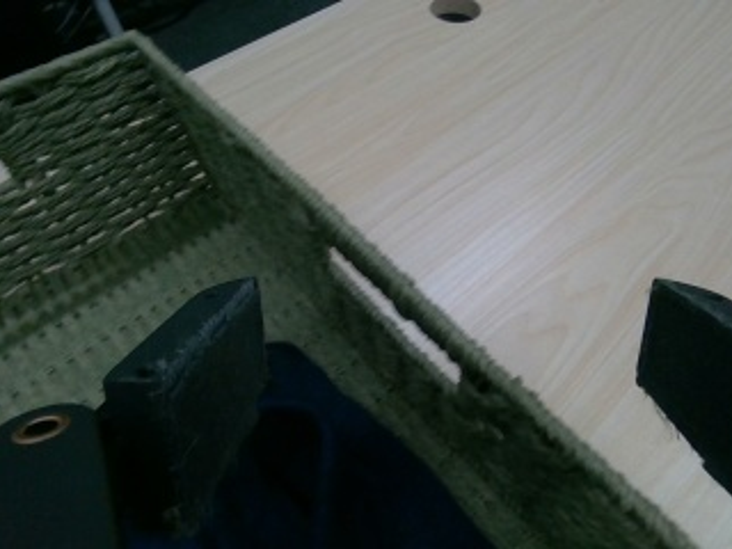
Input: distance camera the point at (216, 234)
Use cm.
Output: 32.9 cm
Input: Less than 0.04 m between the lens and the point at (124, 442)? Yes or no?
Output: no
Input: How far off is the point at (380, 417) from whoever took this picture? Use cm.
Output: 25.8 cm
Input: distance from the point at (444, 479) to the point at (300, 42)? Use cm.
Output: 38.7 cm
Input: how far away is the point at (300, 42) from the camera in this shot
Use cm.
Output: 45.1 cm
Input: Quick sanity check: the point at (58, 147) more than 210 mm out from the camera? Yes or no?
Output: yes
